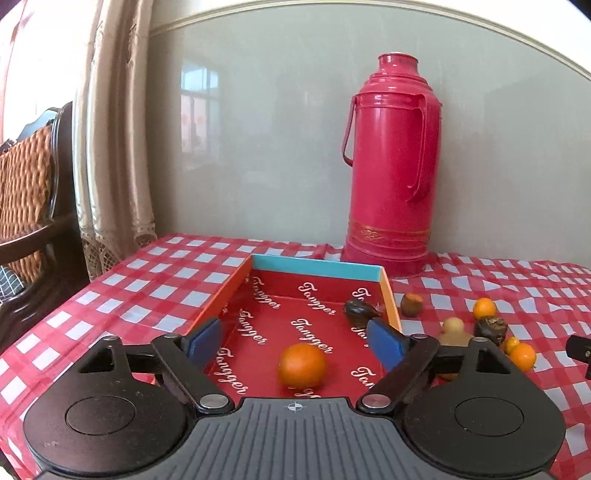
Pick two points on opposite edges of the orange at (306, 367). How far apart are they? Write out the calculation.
Real size ≈ 4.1 cm
Edge pixels: (277, 367), (328, 367)
Size in pixels = 328 - 277 = 51 px
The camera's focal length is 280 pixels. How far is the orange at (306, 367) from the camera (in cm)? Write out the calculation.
Depth = focal length · real size / size in pixels = 280 · 4.1 / 51 = 22.5 cm
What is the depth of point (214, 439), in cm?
4.7
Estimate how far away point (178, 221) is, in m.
0.64
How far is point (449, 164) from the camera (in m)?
0.48
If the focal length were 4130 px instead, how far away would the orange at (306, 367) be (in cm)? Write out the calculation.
Depth = focal length · real size / size in pixels = 4130 · 4.1 / 51 = 332.0 cm
